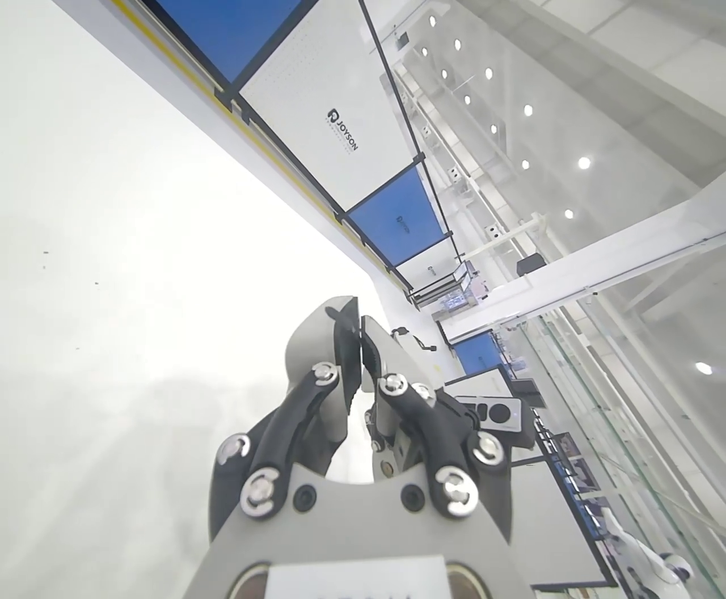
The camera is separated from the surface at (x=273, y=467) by 6.8 cm.
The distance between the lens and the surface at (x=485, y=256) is 475.5 cm.
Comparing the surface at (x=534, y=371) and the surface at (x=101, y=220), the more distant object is the surface at (x=534, y=371).
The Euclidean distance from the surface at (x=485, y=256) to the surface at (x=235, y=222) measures 518.4 cm.
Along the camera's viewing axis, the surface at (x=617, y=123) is 278.9 cm out.
